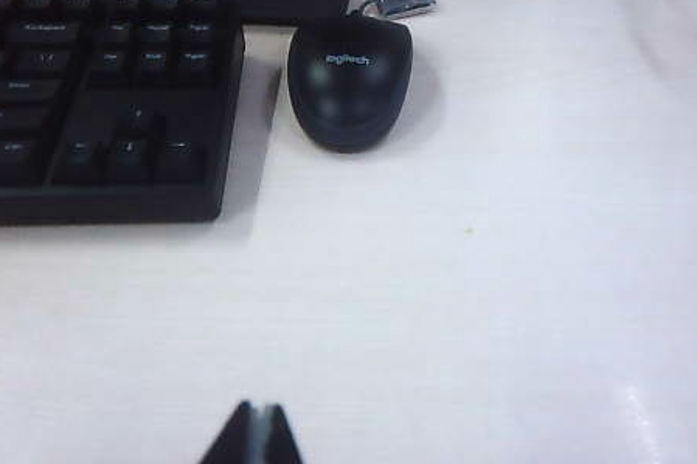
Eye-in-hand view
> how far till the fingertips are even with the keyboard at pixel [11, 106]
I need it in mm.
203 millimeters
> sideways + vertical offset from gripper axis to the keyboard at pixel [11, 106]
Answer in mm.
left 128 millimeters, down 58 millimeters
